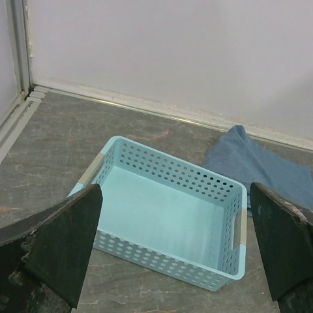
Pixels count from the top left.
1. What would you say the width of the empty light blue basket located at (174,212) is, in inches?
~11.6 inches.
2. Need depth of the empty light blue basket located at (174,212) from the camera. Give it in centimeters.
~52.5 centimeters.
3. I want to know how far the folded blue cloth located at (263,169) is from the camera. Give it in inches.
~26.2 inches.
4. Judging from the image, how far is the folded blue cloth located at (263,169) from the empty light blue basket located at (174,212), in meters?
~0.282 meters.
